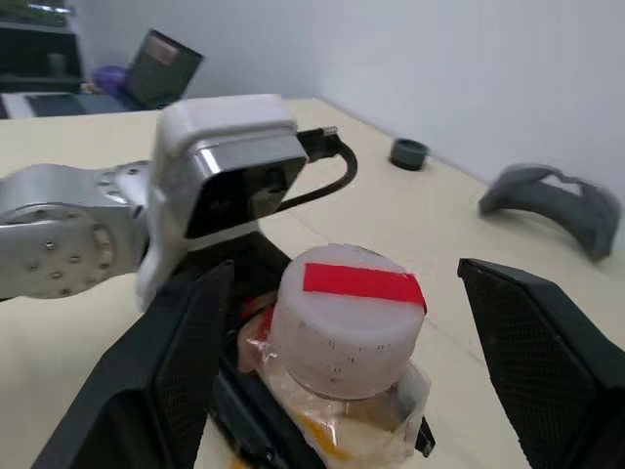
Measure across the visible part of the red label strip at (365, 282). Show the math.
Actual size ~ 3.4 cm
Endpoints: (303, 273), (421, 292)
Size in the image = sqrt((421 - 303)**2 + (292 - 273)**2) = 120 px
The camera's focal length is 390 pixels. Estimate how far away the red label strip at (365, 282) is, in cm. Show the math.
Depth = focal length * actual size / size in the image = 390 * 3.4 / 120 = 11.1 cm
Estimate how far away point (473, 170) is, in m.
0.686
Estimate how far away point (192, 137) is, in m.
0.118
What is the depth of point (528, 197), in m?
0.533
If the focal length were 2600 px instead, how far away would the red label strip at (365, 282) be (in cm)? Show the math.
Depth = focal length * actual size / size in the image = 2600 * 3.4 / 120 = 73.7 cm
